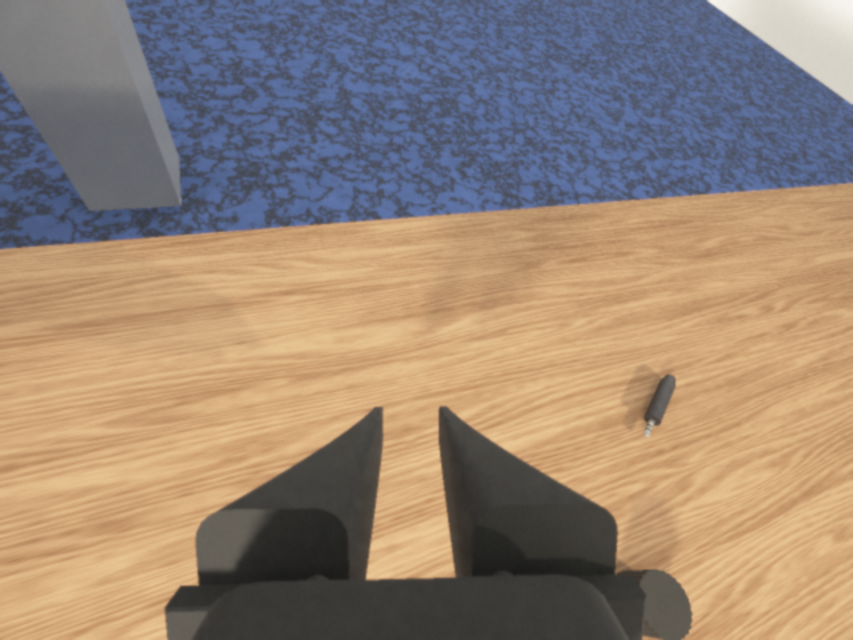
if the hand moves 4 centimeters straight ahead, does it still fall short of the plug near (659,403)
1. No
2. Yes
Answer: 2
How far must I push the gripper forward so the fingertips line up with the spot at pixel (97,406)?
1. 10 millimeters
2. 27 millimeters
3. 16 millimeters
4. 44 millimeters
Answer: 2
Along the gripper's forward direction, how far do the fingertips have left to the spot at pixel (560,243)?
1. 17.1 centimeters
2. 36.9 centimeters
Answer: 1
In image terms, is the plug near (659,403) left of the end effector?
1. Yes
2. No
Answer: 2
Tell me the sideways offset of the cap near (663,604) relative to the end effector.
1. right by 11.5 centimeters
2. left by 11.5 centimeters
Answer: 1
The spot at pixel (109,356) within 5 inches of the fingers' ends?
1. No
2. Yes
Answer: 1
